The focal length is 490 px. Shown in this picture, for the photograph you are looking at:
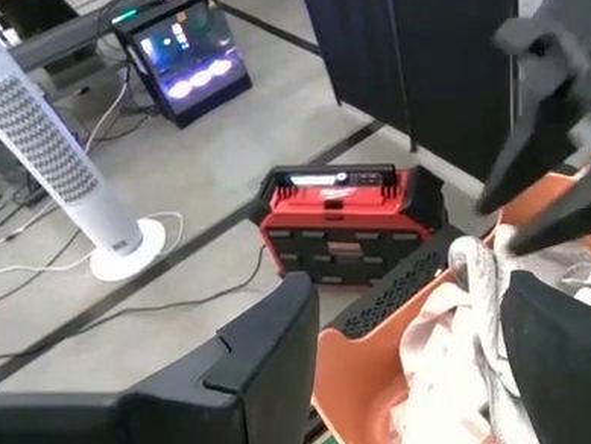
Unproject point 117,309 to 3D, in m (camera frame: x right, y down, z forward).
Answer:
(-0.637, 0.317, 1.896)

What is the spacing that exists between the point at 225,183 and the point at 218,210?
6.81 inches

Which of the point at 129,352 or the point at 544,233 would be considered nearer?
the point at 544,233

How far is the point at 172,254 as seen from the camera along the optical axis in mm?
2005

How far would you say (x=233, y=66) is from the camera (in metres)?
2.742

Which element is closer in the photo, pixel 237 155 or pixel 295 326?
pixel 295 326

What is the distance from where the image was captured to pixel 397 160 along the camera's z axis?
2.004m

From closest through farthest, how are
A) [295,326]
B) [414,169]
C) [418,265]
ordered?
[295,326]
[418,265]
[414,169]

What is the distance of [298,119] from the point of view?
8.038ft

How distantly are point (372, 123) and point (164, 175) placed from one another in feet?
3.327

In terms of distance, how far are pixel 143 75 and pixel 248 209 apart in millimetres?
1002

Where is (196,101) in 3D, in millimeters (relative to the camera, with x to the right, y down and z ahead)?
(-515, -644, 2696)

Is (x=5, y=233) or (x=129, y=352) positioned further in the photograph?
(x=5, y=233)

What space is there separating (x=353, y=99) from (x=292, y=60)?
0.836m

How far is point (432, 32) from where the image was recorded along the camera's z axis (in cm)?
143.7

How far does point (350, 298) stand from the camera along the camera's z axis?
154.4cm

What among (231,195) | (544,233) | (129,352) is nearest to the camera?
(544,233)

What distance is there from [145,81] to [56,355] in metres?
1.390

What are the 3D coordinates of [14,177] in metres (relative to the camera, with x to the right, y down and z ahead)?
(-1.437, -0.235, 2.743)

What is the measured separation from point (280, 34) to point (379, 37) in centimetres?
165.1

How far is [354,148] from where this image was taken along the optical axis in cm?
214.9

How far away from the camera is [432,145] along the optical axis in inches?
73.66

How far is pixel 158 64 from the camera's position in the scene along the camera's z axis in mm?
2498
